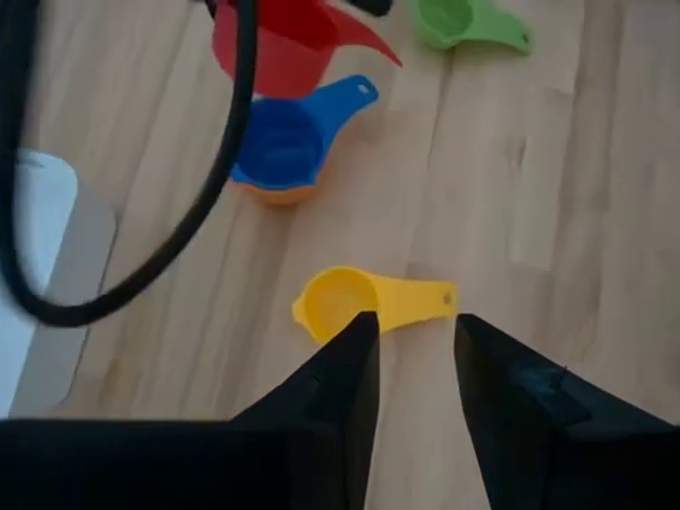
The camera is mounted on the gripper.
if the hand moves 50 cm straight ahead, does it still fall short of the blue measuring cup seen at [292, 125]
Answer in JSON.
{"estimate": false}
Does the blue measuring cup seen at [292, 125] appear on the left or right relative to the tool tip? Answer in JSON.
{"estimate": "left"}
